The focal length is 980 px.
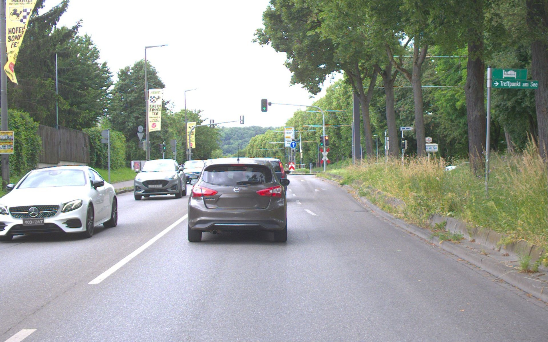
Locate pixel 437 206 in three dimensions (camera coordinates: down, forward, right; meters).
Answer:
(0.82, 20.50, 3.46)

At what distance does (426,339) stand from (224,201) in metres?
8.52

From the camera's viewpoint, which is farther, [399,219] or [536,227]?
[399,219]

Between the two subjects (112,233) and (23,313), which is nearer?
(23,313)

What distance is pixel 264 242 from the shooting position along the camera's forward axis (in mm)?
17700

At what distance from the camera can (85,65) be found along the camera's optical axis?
6218cm

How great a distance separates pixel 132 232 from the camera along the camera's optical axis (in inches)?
790

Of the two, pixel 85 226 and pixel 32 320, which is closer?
pixel 32 320

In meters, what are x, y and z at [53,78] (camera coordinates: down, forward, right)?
(-5.48, 60.40, -13.50)

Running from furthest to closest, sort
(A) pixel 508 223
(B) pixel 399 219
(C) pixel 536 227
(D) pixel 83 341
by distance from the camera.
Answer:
(B) pixel 399 219 > (A) pixel 508 223 > (C) pixel 536 227 > (D) pixel 83 341

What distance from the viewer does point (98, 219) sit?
19.4 meters

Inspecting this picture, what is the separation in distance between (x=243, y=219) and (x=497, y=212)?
4181 millimetres

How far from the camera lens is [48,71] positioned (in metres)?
59.5

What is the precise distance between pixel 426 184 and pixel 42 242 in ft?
31.6

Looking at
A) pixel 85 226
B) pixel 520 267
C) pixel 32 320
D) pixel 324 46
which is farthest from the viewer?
pixel 324 46

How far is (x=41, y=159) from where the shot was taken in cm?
4924

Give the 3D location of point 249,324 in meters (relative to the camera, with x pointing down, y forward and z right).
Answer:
(1.42, 8.92, -0.21)

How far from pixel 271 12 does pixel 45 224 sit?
27.7 meters

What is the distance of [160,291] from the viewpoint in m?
11.2

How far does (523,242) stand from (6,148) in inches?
1068

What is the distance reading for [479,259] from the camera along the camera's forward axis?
46.1ft

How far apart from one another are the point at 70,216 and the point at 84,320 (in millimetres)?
10184

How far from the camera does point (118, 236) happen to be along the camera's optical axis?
19402 millimetres
